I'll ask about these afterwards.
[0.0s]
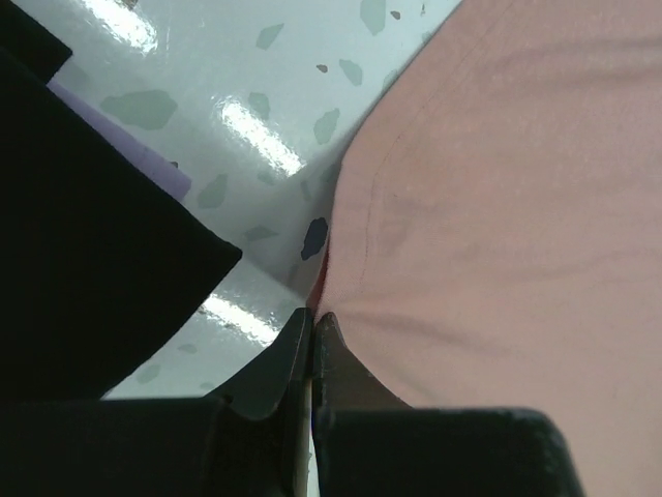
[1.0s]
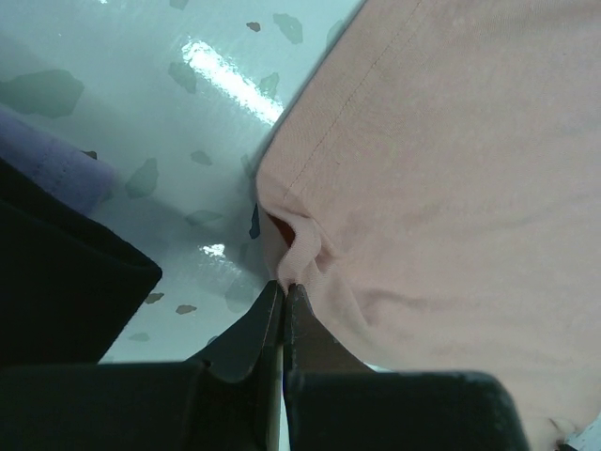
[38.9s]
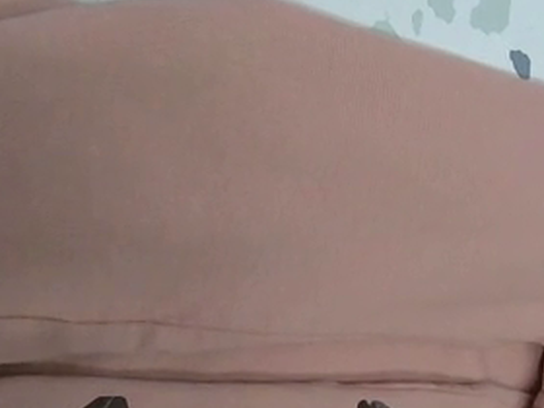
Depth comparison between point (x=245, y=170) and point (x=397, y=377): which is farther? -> That's point (x=397, y=377).
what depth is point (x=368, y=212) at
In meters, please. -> Approximately 0.256 m.
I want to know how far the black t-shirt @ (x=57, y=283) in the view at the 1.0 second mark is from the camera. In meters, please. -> Approximately 0.084 m.
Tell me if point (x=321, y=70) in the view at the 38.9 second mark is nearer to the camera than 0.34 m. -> yes
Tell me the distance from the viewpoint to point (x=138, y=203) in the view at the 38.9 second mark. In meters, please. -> Approximately 0.207 m.
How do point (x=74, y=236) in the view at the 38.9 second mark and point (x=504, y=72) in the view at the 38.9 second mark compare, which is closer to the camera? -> Point (x=74, y=236) in the view at the 38.9 second mark is nearer the lens.
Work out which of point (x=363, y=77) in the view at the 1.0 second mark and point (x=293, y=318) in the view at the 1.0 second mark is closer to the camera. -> Point (x=293, y=318) in the view at the 1.0 second mark, I think.
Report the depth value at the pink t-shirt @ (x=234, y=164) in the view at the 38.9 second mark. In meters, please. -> Estimated at 0.223 m.
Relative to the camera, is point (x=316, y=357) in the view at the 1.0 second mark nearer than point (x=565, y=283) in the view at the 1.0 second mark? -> yes
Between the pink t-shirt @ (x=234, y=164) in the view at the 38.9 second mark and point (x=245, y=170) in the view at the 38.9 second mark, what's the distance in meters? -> The distance is about 0.005 m.
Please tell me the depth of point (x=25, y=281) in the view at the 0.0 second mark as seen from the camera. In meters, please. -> Around 0.106 m.
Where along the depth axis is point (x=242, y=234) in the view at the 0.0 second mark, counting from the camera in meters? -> I'd estimate 0.178 m.
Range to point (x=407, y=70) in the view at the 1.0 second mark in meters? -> Somewhere near 0.169 m.
